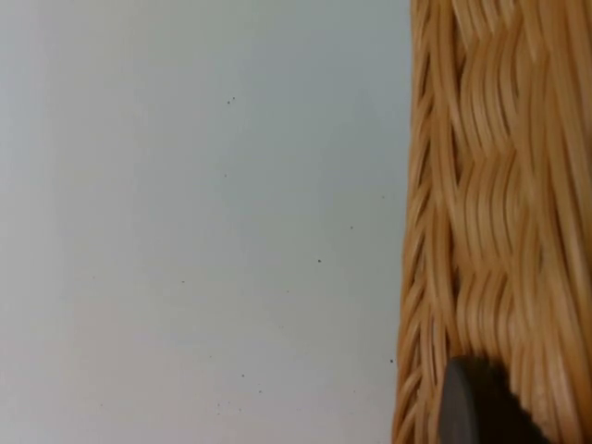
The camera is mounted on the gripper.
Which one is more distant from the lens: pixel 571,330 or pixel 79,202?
Pixel 79,202

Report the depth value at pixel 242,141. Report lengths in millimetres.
251 mm

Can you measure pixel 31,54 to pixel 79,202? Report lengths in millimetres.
63 mm

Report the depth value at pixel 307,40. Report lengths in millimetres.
272 mm

